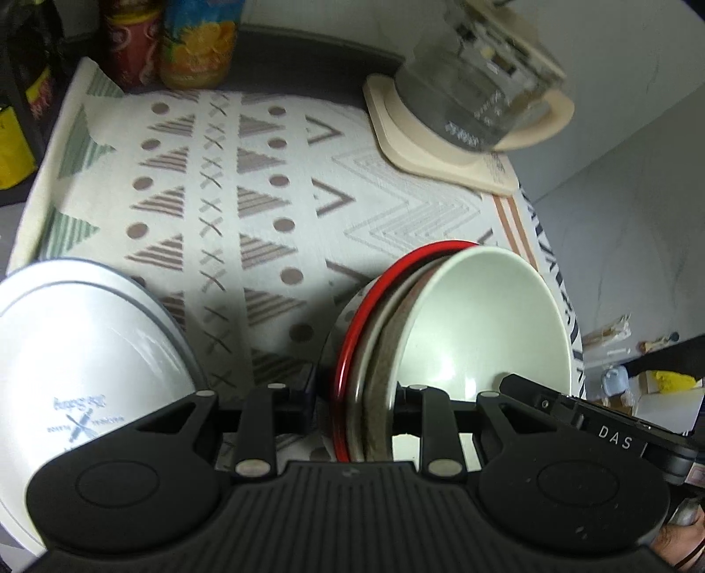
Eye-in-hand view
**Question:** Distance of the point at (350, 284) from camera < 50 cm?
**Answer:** Yep

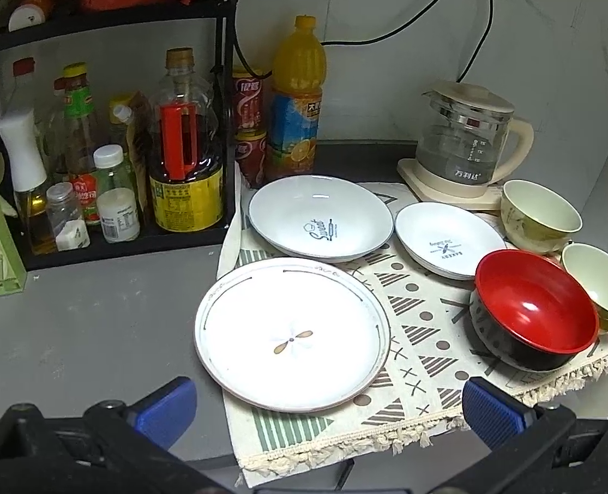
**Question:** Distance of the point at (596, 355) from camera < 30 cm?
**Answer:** Nope

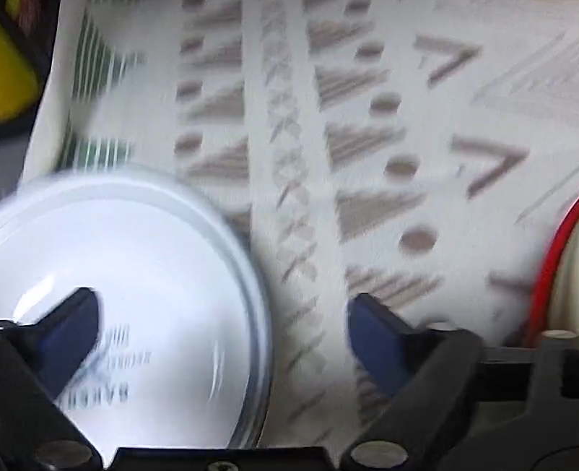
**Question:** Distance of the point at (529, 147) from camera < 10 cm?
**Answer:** Nope

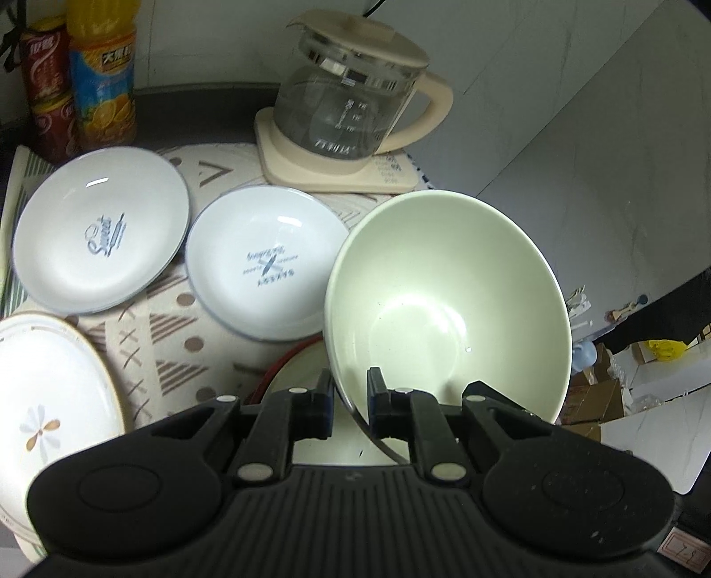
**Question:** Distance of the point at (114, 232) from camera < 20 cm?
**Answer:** Nope

